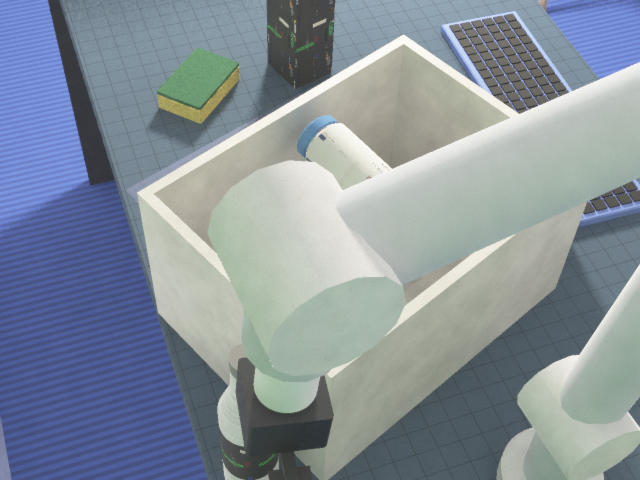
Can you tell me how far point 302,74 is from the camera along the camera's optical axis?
1434 millimetres

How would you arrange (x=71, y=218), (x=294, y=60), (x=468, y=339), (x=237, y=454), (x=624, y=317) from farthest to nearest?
(x=71, y=218), (x=294, y=60), (x=468, y=339), (x=237, y=454), (x=624, y=317)

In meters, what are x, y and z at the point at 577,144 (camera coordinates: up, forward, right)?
(0.054, 0.547, 0.146)

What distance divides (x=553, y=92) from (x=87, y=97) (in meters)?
1.042

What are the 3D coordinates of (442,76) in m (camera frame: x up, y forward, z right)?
(0.196, 1.157, 0.147)

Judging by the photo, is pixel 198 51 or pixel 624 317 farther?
pixel 198 51

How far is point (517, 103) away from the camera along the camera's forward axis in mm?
1418

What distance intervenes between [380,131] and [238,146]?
26.8 cm

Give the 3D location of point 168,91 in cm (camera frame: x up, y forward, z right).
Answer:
(21.3, 138.9, -21.8)

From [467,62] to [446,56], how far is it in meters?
0.043

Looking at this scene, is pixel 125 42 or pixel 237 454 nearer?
pixel 237 454

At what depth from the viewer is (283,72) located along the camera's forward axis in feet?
4.768

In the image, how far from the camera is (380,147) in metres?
1.299

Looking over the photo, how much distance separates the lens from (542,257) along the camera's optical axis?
1108 millimetres

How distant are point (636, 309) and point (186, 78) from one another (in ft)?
2.672

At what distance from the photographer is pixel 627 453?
3.076 feet

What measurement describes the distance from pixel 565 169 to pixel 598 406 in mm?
396

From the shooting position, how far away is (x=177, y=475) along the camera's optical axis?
70.73 inches

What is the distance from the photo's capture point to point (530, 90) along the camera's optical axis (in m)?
1.438

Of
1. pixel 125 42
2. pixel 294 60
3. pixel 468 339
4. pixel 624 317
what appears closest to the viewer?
pixel 624 317

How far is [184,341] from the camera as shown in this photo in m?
1.160

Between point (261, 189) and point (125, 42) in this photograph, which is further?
point (125, 42)

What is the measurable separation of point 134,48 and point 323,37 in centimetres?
30.6
